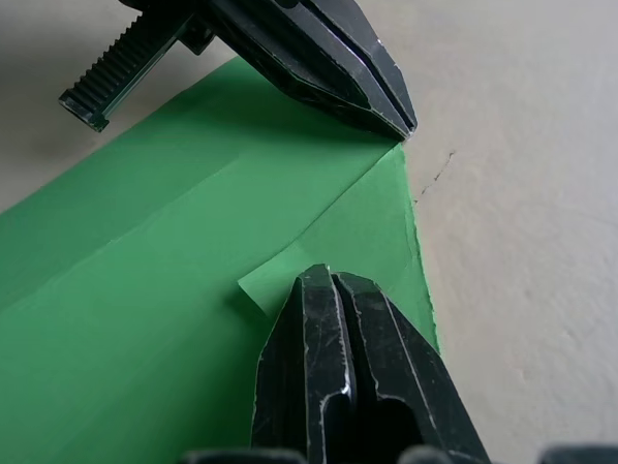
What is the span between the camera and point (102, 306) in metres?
0.102

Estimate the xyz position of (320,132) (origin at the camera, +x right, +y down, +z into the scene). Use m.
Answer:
(0.004, -0.032, 0.133)

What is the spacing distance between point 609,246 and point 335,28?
9.8cm

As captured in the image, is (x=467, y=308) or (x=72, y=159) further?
(x=72, y=159)

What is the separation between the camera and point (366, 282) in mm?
91

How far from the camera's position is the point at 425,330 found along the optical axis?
0.326 feet

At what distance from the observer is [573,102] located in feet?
0.453

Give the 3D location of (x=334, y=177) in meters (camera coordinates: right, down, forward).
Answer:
(0.008, -0.017, 0.123)

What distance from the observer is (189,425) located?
8.6cm

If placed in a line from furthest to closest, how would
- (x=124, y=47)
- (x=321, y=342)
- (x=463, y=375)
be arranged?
1. (x=124, y=47)
2. (x=463, y=375)
3. (x=321, y=342)

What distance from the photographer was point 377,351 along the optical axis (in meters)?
0.065

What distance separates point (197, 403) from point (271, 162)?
0.072 m

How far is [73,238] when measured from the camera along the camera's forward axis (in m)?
0.113

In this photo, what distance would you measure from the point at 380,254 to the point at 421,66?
8.2 centimetres

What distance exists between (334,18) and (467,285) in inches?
3.33

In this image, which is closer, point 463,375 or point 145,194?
point 463,375

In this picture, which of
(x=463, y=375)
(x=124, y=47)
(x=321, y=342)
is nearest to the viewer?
(x=321, y=342)

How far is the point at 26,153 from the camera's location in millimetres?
130

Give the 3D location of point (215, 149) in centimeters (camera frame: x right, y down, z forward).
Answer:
(-3.0, -2.7, 13.0)

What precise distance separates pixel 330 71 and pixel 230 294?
71 millimetres

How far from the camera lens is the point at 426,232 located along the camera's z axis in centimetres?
11.4

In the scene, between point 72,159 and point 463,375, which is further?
point 72,159

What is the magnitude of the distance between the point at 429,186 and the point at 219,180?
0.063 metres
